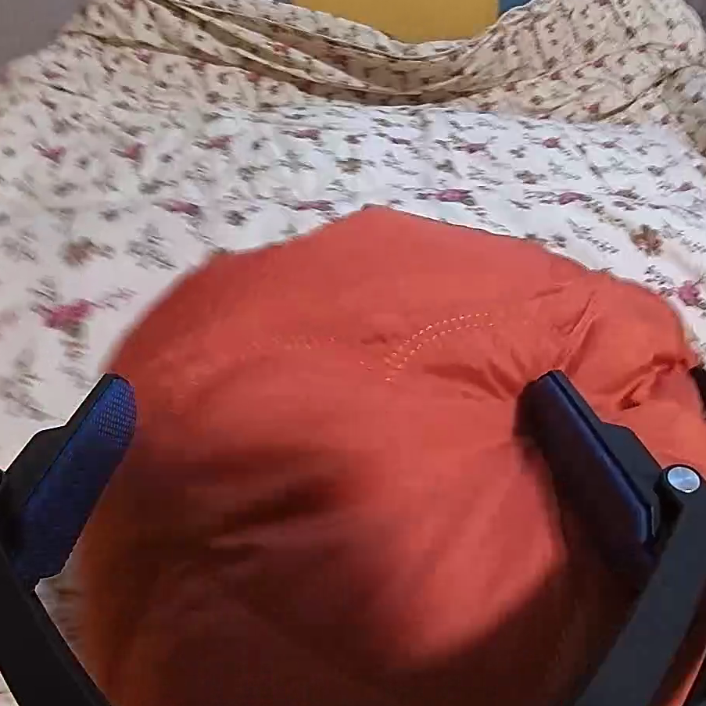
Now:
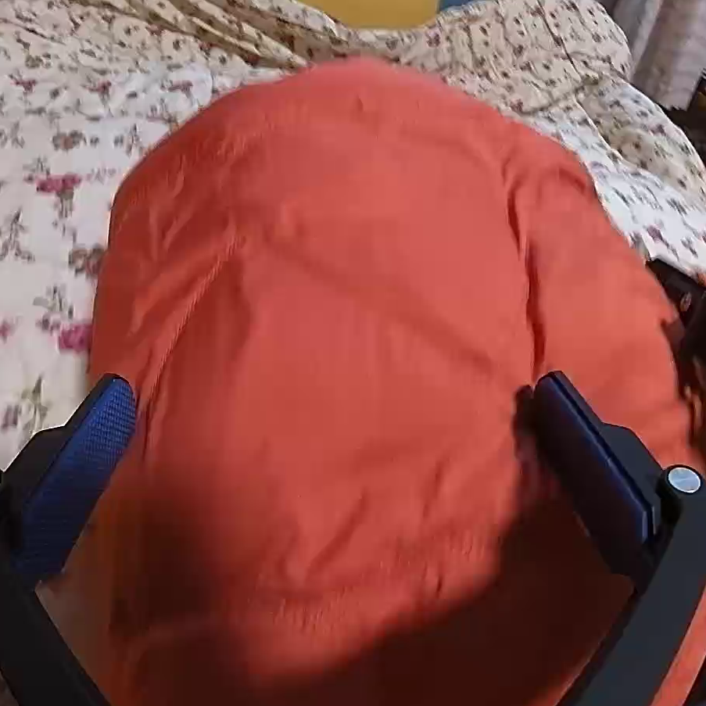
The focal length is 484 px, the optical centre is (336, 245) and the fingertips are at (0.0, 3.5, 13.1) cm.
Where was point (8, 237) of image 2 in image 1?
[17, 389]
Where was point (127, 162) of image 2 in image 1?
[144, 283]
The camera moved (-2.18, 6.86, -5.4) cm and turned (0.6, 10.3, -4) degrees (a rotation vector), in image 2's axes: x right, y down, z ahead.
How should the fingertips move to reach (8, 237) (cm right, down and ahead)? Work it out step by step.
Same point in image 1: (17, 389)
Lens distortion: too large to triangulate
Depth by eye ≈ 22.7 cm
Right of the camera ≈ -18.5 cm
Down from the camera ≈ -0.5 cm
Offset = (right, down, depth) - fingertips = (-18.5, -0.5, 22.7) - (0.0, 3.5, 13.1) = (-18.5, -4.0, 9.6) cm
Between the fingers? no
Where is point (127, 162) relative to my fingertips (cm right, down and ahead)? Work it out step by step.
Same point in image 1: (144, 283)
Lens distortion: too large to triangulate
Depth by eye ≈ 30.0 cm
Right of the camera ≈ -14.0 cm
Down from the camera ≈ -5.6 cm
Offset = (right, down, depth) - fingertips = (-14.0, -5.6, 30.0) - (0.0, 3.5, 13.1) = (-14.0, -9.1, 16.9) cm
Between the fingers? no
